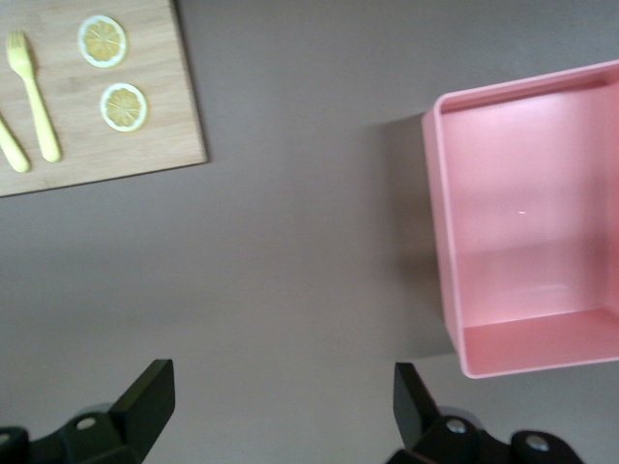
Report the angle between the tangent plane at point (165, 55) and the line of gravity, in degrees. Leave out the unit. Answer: 90
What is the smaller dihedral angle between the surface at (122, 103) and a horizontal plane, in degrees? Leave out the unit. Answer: 0
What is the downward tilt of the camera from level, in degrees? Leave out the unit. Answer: 77
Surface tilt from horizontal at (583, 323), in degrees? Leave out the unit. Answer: 87
